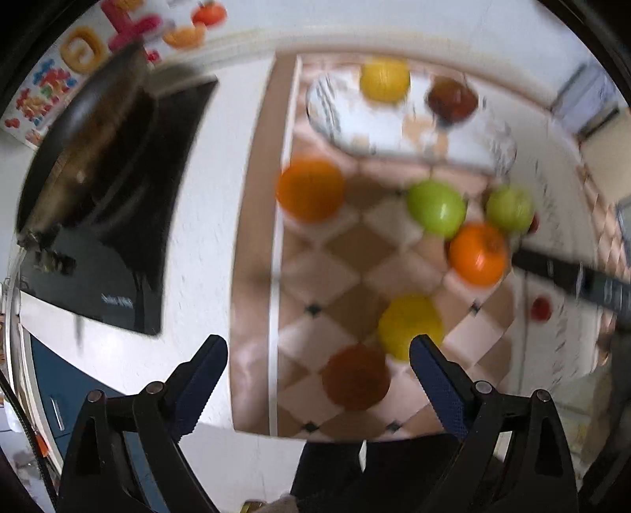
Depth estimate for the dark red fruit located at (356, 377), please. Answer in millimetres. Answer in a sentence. It's 188 millimetres away.
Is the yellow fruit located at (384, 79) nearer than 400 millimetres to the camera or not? Yes.
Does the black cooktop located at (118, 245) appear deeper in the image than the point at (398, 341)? Yes.
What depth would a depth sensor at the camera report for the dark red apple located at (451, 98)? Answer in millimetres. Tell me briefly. Maybe 192 millimetres.
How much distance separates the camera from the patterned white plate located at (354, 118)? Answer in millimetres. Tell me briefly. 242 millimetres or so.
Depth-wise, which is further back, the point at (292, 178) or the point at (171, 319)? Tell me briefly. Looks like the point at (171, 319).
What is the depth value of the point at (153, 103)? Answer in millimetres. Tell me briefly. Looks like 220 millimetres.
